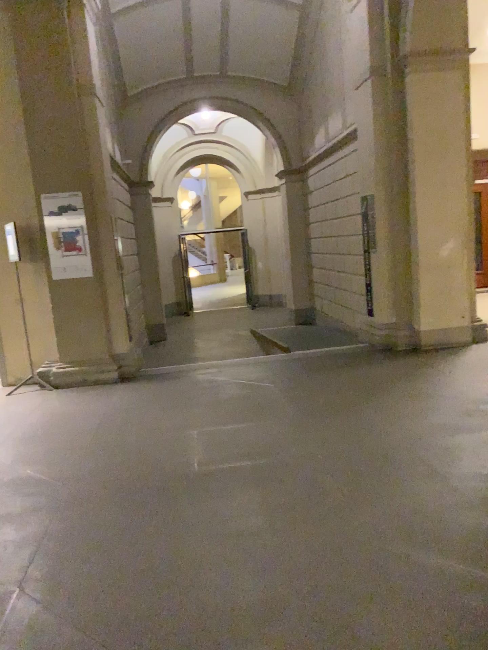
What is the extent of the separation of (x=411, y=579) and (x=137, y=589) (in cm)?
114

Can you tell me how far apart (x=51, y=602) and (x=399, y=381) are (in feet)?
11.7

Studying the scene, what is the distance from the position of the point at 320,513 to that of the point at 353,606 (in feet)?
2.33

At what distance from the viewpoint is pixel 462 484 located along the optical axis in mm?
2908

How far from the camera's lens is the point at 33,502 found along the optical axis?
10.3 feet

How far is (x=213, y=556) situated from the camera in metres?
2.47

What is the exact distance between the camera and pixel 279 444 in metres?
3.72

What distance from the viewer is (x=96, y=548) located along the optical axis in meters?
2.61

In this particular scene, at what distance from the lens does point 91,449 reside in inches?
154

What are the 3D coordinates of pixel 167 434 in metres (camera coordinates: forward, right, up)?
(4.10, -0.57, -0.88)

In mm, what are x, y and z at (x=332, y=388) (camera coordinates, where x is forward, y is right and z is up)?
(4902, 818, -642)

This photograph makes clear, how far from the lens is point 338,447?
3.59 meters

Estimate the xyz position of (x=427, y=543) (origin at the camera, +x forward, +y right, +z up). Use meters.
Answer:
(2.42, 0.83, -1.01)

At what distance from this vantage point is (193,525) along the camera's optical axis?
275 cm

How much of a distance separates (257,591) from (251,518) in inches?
22.9

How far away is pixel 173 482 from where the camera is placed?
3.26m
